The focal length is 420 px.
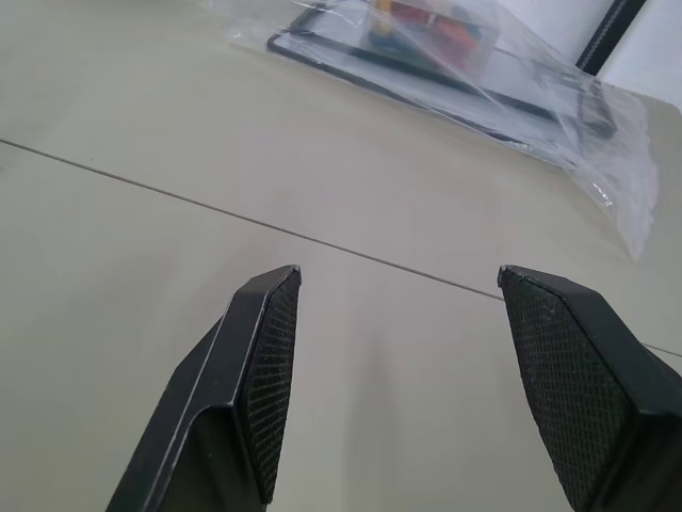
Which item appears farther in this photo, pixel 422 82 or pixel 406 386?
pixel 422 82

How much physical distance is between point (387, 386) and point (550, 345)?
112 millimetres

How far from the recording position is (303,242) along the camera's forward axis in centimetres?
23.6

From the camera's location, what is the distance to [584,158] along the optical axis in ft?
1.223

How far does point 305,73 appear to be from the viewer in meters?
0.384

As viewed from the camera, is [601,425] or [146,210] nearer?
[601,425]

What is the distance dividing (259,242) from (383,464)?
0.126 metres

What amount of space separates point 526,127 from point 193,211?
302mm

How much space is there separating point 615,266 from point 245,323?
0.306m

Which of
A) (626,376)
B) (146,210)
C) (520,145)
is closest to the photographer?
(626,376)

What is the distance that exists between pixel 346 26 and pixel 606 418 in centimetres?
42.4

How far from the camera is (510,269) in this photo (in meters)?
0.096

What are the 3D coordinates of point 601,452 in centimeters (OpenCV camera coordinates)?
(3.9, 2.9, 6.1)

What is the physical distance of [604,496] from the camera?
6.1cm

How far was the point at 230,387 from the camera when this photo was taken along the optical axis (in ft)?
0.193

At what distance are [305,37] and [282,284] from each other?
374 millimetres

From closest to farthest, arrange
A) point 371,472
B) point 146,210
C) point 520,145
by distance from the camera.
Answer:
1. point 371,472
2. point 146,210
3. point 520,145

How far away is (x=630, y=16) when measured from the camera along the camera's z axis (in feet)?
2.180

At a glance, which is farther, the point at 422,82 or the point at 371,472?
the point at 422,82

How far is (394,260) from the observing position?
9.48 inches

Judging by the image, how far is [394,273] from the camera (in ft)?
0.766

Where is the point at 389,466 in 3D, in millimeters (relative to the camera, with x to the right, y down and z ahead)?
(20, 77, 154)

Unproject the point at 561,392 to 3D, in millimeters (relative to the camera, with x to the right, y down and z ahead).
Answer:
(39, 23, 71)
